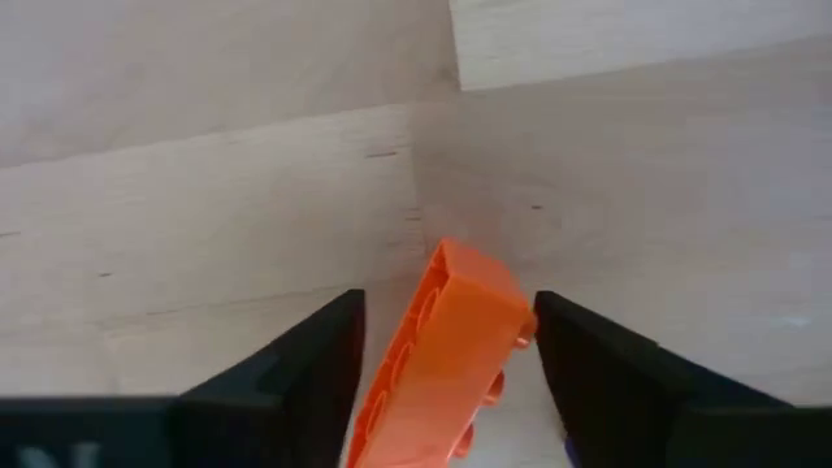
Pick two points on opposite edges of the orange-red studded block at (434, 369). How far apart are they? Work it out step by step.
Real span ~ 2.6 cm
Endpoints: (389, 348), (497, 400)
Span in pixels = sqrt((497 - 389)**2 + (400 - 348)**2) = 120 px
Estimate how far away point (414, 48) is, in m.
0.11
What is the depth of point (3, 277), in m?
0.13
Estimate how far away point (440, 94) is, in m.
0.11
